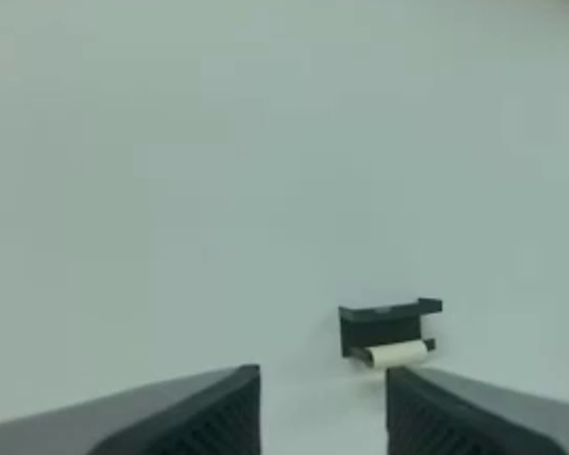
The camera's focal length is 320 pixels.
Question: Give the pixel coordinates of a black holder.
Answer: x=390, y=320

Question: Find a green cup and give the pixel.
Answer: I can't spot any green cup.

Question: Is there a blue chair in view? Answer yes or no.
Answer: no

Question: Where in the image do you see the lens, and how far from the camera (in centimetres)?
Answer: I can't see the lens here.

Question: What's the camera's distance to pixel x=447, y=221? Reply in plain English.
Answer: Looks like 63.0 cm.

